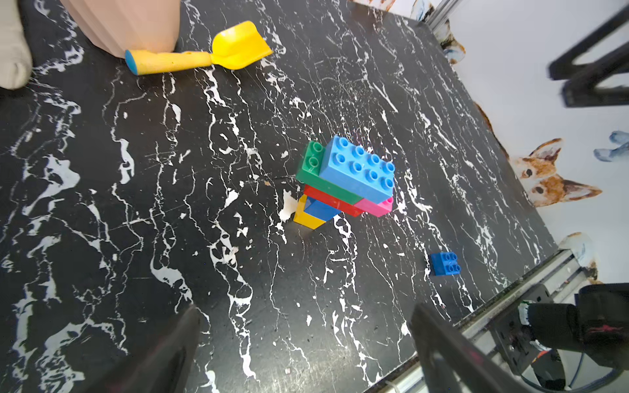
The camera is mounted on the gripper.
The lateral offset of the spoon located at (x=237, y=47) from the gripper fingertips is 11 cm to the left.
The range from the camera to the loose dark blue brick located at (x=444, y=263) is 34 cm.
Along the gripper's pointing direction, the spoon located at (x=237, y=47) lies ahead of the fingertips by 35 cm.
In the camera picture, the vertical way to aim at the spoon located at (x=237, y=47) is up.
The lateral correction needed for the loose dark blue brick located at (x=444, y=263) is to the right.
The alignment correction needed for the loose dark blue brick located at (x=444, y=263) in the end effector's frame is 21 cm to the right and 16 cm down.
